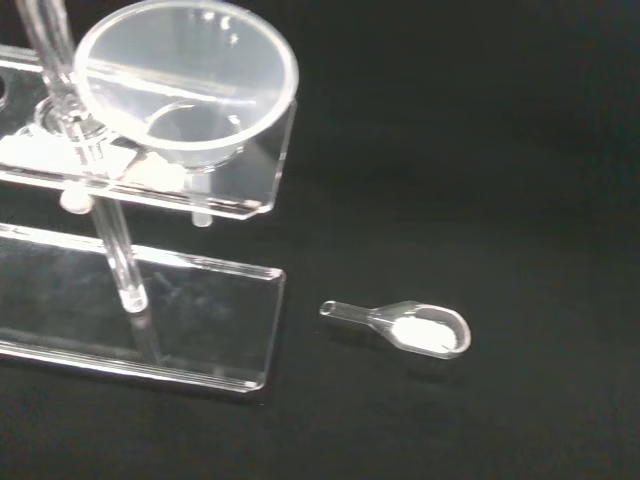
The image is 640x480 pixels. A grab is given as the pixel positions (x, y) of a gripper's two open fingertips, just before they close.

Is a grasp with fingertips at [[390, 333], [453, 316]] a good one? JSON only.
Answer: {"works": false, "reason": "slips"}

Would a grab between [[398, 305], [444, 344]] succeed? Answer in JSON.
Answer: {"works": false, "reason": "slips"}

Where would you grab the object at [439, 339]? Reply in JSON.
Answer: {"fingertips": [[410, 351], [429, 298]]}

